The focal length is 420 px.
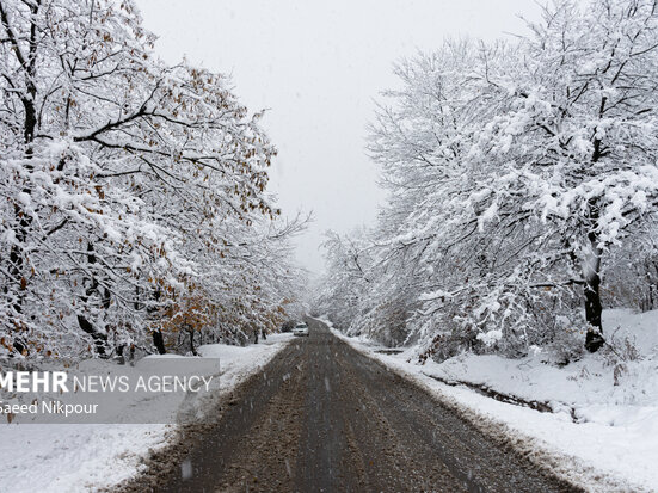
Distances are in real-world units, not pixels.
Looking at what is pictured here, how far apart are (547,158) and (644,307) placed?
9.74 meters

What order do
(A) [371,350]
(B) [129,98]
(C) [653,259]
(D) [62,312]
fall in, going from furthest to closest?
(A) [371,350] → (C) [653,259] → (B) [129,98] → (D) [62,312]

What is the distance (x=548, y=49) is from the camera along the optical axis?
8.73 metres

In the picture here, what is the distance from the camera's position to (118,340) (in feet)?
24.0

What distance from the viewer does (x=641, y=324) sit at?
9384 mm

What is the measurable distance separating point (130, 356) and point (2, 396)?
13932mm

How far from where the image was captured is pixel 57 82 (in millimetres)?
6527

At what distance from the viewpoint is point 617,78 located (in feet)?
28.7

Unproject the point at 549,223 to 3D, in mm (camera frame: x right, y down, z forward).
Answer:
(4531, -466, 8578)

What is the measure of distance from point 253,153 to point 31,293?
358 cm

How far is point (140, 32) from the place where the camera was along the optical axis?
257 inches

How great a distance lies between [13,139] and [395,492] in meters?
6.94

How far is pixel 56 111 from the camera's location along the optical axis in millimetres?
7384

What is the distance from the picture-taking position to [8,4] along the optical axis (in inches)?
221

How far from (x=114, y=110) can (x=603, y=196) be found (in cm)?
978

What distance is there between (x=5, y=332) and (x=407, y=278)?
361 inches

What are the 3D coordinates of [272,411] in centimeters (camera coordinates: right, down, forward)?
(-110, 322, 811)

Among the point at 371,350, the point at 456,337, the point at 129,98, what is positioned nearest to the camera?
the point at 129,98

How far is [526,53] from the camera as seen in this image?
9334mm

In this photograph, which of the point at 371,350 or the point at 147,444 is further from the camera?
the point at 371,350

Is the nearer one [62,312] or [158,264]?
[158,264]

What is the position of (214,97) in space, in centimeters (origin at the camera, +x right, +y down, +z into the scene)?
(-186, -243, 674)

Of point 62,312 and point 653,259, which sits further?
point 653,259
